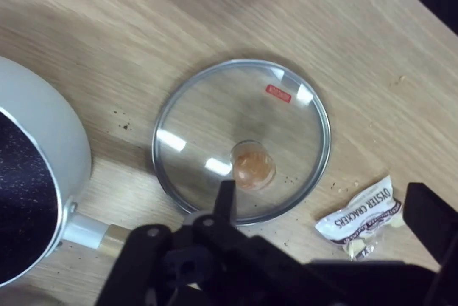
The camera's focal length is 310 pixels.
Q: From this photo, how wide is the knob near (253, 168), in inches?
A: 1.4 inches
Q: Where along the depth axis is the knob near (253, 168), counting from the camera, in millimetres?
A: 250 millimetres
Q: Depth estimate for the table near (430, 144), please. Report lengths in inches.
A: 13.9 inches
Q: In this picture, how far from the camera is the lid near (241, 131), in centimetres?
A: 29.9 centimetres
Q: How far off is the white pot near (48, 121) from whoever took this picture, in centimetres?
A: 20.9 centimetres
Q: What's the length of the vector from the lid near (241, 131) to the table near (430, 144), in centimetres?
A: 21.7 centimetres
